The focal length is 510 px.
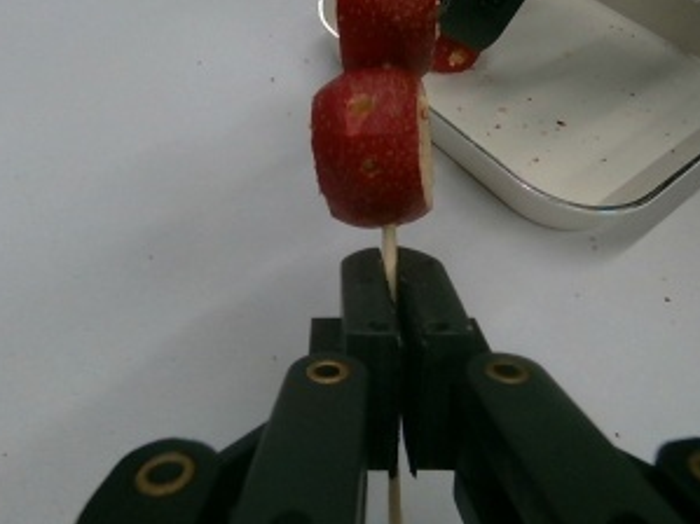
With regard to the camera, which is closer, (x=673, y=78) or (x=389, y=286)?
(x=389, y=286)

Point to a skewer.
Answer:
[389, 244]

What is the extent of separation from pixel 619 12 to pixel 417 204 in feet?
0.74

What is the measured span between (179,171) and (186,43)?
2.96 inches

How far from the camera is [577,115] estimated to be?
0.20m

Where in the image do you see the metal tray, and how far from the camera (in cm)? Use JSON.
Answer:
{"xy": [661, 134], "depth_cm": 19.8}

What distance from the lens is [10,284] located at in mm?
145

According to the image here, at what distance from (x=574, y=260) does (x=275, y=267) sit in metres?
0.10

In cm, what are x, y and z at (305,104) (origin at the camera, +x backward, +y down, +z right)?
(-19.8, -6.2, -1.7)

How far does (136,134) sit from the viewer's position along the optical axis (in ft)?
0.60

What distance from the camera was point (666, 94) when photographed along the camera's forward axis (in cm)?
21.2

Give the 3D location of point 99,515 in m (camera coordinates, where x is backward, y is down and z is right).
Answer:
(-0.050, 0.026, -0.025)

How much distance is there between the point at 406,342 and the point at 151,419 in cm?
7.8

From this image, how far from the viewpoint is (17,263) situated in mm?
149

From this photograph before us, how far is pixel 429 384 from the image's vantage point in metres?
0.08

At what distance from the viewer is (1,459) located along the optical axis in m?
0.12

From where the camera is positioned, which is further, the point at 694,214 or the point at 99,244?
the point at 694,214

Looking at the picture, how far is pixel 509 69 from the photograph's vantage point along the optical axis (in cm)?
21.4

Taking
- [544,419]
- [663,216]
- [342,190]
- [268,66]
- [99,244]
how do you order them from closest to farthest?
[544,419] → [342,190] → [99,244] → [663,216] → [268,66]
